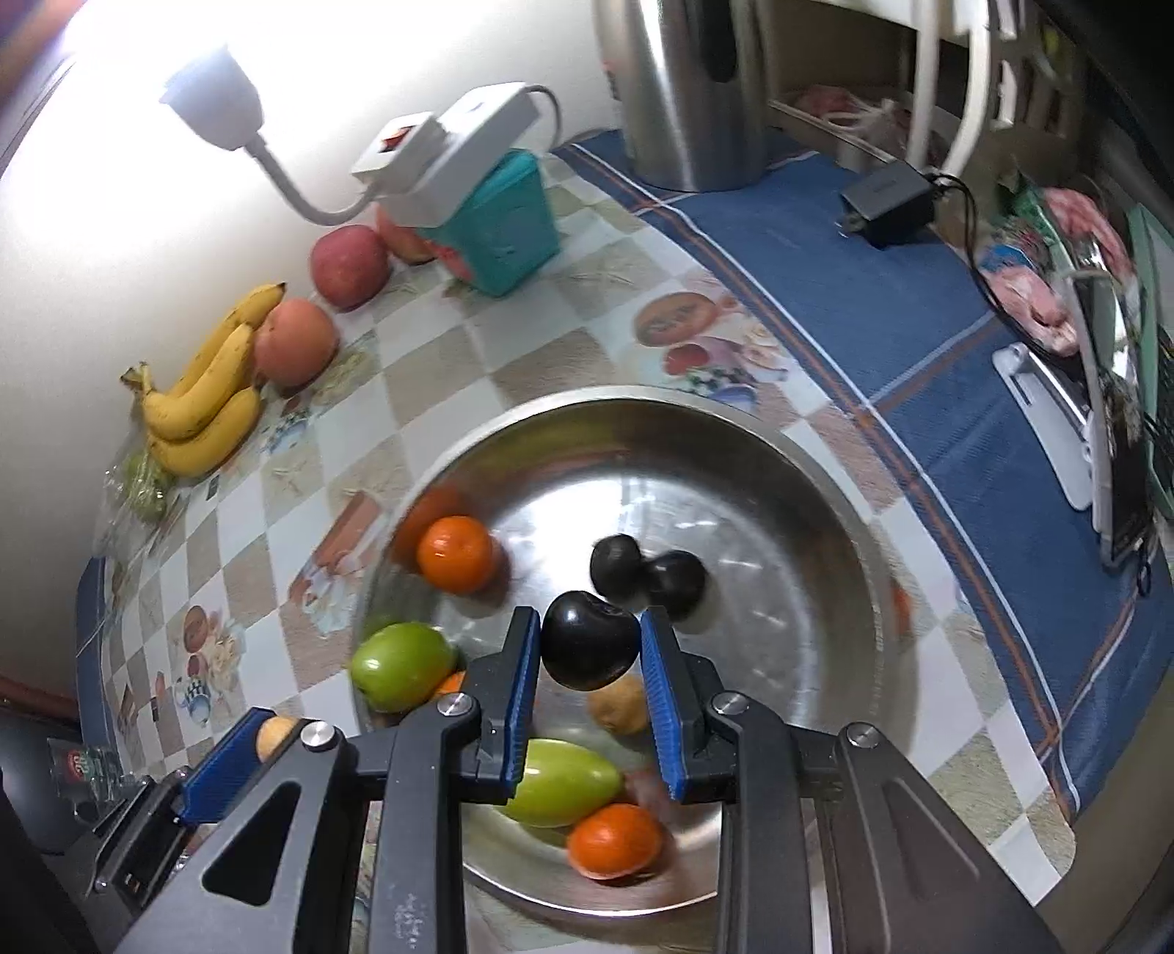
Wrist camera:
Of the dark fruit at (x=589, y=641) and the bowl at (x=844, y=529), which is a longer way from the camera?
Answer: the bowl
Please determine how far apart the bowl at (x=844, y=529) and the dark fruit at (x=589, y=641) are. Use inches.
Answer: 4.3 in
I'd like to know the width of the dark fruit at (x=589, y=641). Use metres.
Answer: 0.028 m
